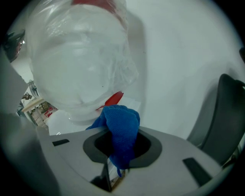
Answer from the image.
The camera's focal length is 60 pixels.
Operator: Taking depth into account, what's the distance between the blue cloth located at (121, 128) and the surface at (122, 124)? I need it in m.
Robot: 0.006 meters
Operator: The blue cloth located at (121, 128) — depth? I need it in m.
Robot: 0.070 meters
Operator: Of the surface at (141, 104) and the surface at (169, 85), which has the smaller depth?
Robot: the surface at (169, 85)
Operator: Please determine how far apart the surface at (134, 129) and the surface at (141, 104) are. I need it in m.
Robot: 0.173 meters
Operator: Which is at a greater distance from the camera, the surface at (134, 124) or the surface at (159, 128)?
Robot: the surface at (159, 128)
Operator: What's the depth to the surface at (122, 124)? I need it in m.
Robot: 0.073 meters
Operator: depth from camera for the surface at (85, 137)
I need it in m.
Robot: 0.053 meters
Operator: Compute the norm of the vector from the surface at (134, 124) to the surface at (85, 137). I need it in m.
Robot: 0.066 meters
